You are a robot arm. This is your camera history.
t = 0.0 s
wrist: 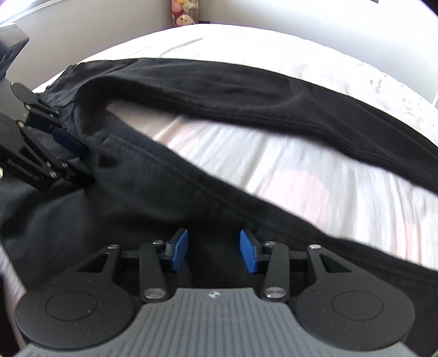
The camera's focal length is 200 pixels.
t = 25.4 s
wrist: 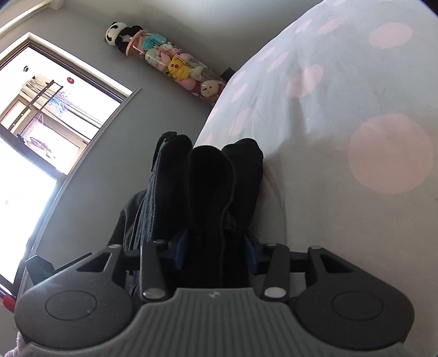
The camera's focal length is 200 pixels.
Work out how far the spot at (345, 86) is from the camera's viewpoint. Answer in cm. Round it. Depth: 17 cm.
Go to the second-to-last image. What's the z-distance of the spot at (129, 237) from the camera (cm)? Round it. I'd estimate 13 cm.
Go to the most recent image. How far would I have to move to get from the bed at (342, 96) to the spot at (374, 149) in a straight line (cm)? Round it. Approximately 9 cm.
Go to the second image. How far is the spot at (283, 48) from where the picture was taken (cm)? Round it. Its depth is about 41 cm.
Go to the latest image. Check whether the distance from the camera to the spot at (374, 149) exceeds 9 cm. yes
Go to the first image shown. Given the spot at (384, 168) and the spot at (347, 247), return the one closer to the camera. the spot at (347, 247)
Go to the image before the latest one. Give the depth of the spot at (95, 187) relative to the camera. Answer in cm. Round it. Around 15 cm.
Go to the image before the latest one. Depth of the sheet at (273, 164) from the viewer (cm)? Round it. Roughly 19 cm from the viewpoint.
